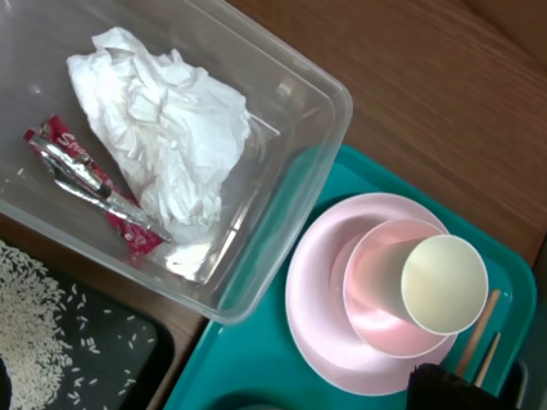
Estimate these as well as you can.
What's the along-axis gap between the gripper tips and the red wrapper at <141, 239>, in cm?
In the pointing direction, the distance still to close between the jaws and the red wrapper at <141, 239> is 23.5 cm.

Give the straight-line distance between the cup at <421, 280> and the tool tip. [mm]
The cup at <421, 280> lies roughly 284 mm from the fingertips.

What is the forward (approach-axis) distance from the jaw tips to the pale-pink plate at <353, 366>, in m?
The approach depth from the fingertips to the pale-pink plate at <353, 366> is about 0.226 m.

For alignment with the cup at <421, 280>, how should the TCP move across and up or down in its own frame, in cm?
To line the gripper up with the cup at <421, 280> in its own frame, it should move 16.5 cm to the right and 10.5 cm down.

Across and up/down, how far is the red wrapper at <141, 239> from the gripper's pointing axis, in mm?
Aligning the claw with the red wrapper at <141, 239> in the end effector's frame takes 57 mm to the left and 84 mm down.

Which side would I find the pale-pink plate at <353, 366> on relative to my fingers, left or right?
Relative to the end effector, the pale-pink plate at <353, 366> falls on the right.

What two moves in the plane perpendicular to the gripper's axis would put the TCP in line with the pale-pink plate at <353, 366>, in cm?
The sideways and vertical offset from the gripper's axis to the pale-pink plate at <353, 366> is 13.4 cm to the right and 21.4 cm down.

